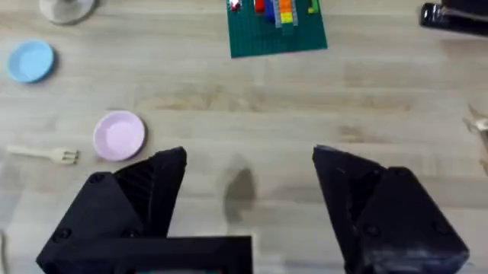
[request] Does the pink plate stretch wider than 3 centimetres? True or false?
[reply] True
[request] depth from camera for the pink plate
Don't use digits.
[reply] Forty-three centimetres
